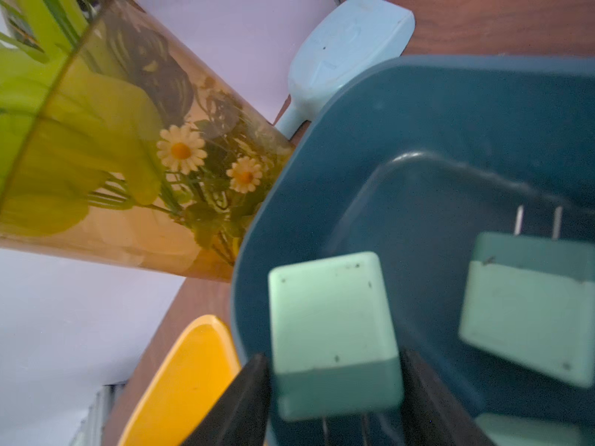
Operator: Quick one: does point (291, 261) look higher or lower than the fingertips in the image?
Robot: higher
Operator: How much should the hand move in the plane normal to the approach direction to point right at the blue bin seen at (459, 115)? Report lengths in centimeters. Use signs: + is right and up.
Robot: [6.9, 7.7]
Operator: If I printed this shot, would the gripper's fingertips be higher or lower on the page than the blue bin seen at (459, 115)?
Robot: lower
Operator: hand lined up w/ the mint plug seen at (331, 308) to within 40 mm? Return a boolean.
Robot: true
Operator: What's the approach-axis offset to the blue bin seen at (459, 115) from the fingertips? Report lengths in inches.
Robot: 3.1
